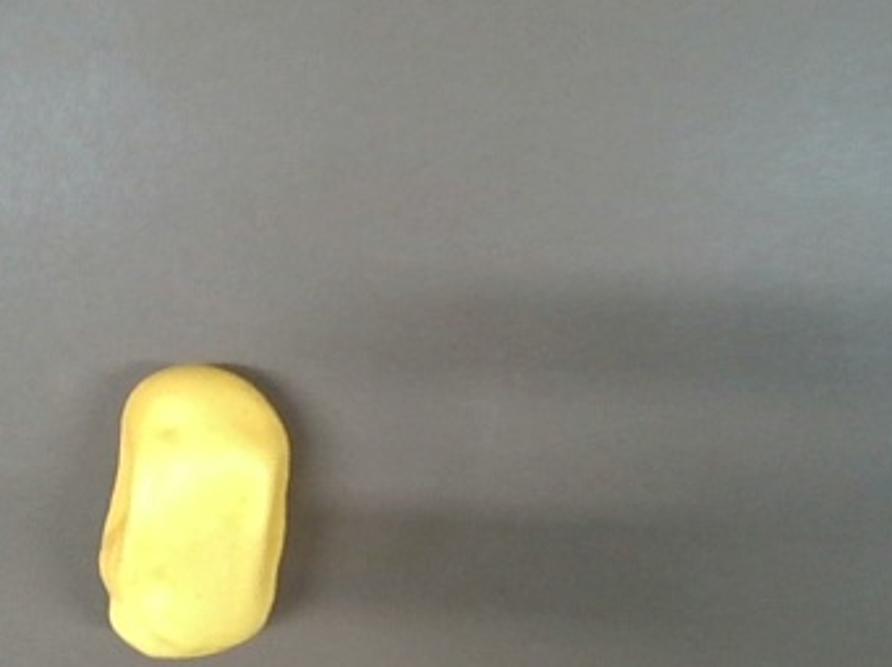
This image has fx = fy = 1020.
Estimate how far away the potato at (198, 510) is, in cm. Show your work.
Real size ≈ 8.4 cm
Edges: (174, 658), (222, 369)
Size in the image = √((222 − 174)² + (658 − 369)²) = 293 px
Distance from the camera = focal length × real size ÷ size in the image = 1020 × 8.4 ÷ 293 = 29.2 cm
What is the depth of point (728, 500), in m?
0.34
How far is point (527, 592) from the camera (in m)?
0.34
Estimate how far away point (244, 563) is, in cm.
28.8
